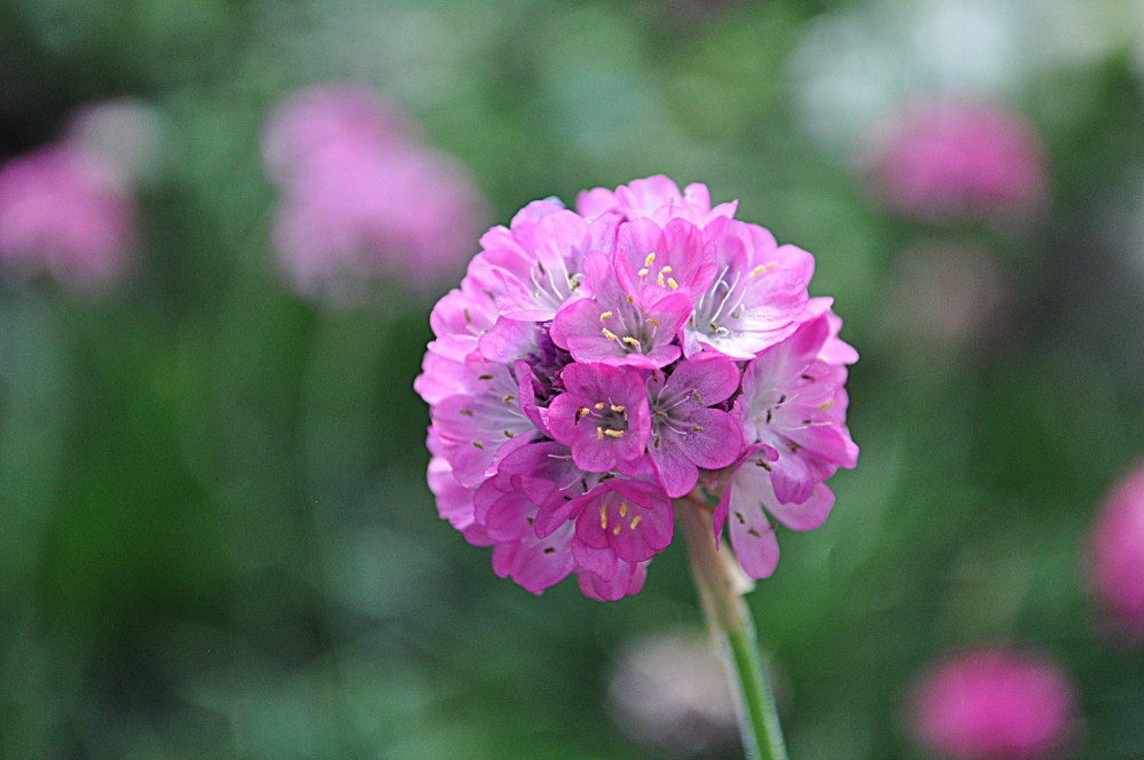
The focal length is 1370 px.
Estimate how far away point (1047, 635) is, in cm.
15.3
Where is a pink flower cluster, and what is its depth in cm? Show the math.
Pixel: (632, 386)
Edge pixels: (429, 441), (837, 331)
Apparent size = √((837 − 429)² + (441 − 331)²) = 423 px
Real size ≈ 2.3 cm
Distance from the camera = focal length × real size / apparent size = 1370 × 2.3 / 423 = 7.4 cm
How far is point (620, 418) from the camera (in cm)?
7.1
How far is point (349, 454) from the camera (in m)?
0.176
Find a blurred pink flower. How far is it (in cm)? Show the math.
Pixel: (364, 194)
Edge pixels: (270, 123), (460, 267)
Apparent size = √((460 − 270)² + (267 − 123)²) = 238 px
Real size ≈ 3.0 cm
Distance from the camera = focal length × real size / apparent size = 1370 × 3.0 / 238 = 17.3 cm
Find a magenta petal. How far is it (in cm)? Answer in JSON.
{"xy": [754, 543], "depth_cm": 7.6}
